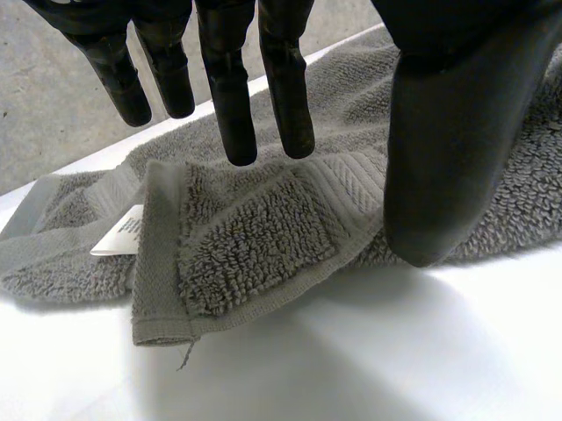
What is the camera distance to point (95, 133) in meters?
0.57

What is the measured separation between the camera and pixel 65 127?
546mm

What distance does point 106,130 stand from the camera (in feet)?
1.91

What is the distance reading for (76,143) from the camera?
56.0 centimetres

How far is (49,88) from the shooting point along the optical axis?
0.52 meters

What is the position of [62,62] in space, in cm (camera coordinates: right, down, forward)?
(-33.6, -23.2, 52.4)

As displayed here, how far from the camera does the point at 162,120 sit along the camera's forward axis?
2.064 feet

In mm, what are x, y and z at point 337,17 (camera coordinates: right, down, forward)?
(130, -457, 799)

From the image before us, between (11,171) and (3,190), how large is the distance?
0.03 m

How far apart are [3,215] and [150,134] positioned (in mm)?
237

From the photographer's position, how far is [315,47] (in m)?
0.78

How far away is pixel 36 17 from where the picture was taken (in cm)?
49.4

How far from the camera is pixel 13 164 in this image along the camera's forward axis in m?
0.52

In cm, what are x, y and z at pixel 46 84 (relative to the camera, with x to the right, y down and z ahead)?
(-35.7, -19.6, 52.0)
